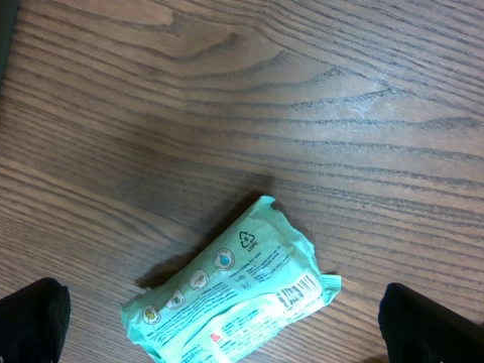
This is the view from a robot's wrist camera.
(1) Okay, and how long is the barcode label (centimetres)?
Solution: 2.4
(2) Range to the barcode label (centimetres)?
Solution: 19.7
